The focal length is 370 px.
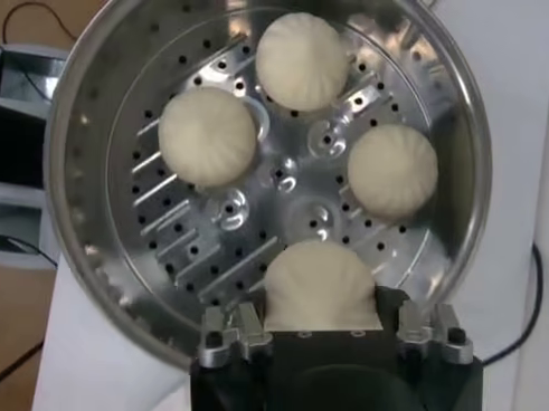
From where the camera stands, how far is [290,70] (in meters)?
0.278

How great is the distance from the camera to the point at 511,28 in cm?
46.7

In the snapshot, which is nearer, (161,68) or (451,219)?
(451,219)

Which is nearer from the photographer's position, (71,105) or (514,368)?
(71,105)

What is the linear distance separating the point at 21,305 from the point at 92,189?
1.125 metres

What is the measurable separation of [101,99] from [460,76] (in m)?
0.268

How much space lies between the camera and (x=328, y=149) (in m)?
0.315

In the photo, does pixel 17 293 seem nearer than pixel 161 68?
No

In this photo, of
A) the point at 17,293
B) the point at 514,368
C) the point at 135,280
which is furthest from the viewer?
the point at 17,293

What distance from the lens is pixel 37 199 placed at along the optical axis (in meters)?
0.967

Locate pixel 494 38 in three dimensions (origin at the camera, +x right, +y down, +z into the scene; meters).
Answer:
(0.293, -0.222, 0.466)

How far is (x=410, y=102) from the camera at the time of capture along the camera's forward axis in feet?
0.993

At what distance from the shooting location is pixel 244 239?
1.025 feet

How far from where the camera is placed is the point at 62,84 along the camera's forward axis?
9.65 inches

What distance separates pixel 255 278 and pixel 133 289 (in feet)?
0.310

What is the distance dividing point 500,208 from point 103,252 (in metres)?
0.456

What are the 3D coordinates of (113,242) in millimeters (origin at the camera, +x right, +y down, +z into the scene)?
(-127, 30, 303)

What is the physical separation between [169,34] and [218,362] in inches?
10.37

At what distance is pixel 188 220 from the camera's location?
12.30 inches

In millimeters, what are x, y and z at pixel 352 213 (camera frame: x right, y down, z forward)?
(68, 7, 315)

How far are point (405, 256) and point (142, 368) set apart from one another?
34.1 cm

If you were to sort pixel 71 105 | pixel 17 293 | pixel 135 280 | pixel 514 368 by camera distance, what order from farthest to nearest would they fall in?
pixel 17 293 > pixel 514 368 > pixel 135 280 > pixel 71 105

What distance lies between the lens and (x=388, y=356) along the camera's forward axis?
143mm
